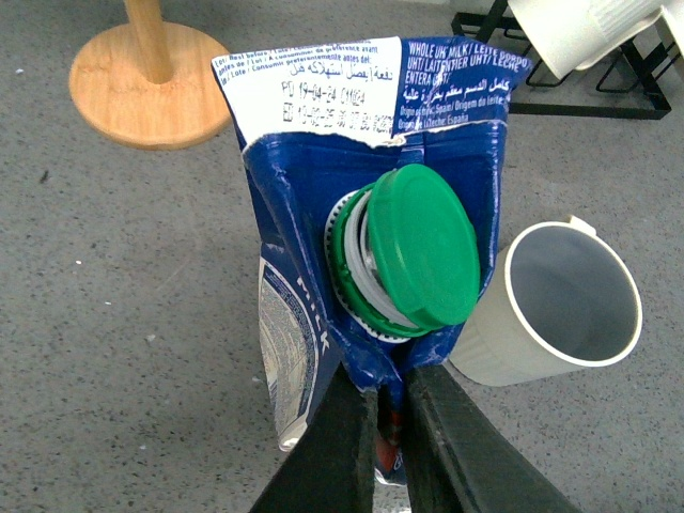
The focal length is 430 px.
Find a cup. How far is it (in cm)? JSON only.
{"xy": [559, 309], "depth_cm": 27.8}
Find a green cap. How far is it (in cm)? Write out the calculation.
Pixel: (423, 245)
Edge pixels: (400, 168), (449, 324)
Size in the image = sqrt((449 - 400)^2 + (324 - 168)^2) = 164 px
Actual size: about 2.8 cm
Distance from the camera = focal length * actual size / size in the image = 430 * 2.8 / 164 = 7.3 cm
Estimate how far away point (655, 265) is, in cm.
37.5
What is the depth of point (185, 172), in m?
0.322
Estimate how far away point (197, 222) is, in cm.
30.5
